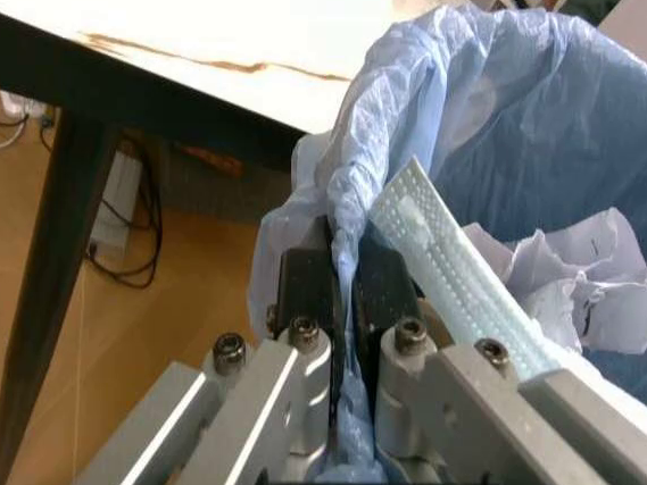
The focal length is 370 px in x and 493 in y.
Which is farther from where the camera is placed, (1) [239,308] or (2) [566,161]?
(1) [239,308]

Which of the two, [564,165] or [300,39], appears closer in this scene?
[564,165]

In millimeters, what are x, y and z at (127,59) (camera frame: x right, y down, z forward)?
(-113, -79, 205)

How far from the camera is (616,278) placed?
0.169 meters

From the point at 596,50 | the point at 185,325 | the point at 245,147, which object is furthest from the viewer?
the point at 185,325

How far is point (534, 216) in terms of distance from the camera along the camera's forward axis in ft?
0.671

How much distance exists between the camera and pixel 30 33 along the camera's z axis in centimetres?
18.0

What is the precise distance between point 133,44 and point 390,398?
0.693 ft

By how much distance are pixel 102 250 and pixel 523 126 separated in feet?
3.049

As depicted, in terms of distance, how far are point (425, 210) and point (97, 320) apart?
87.1cm

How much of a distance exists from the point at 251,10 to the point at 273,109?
78mm

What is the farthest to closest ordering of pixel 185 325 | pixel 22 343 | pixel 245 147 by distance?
pixel 185 325 → pixel 22 343 → pixel 245 147

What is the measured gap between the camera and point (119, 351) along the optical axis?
0.789 m

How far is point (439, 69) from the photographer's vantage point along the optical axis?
0.454ft

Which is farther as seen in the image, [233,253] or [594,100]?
[233,253]

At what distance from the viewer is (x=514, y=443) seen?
62 mm

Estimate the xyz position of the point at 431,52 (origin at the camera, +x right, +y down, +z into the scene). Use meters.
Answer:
(0.039, -0.052, 0.135)

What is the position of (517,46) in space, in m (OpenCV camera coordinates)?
(0.083, -0.063, 0.160)

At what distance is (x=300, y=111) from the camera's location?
28.1cm

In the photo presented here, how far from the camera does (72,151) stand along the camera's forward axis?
0.274 metres

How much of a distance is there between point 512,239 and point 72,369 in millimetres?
832

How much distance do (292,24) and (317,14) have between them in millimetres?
54

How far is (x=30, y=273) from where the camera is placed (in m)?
0.331
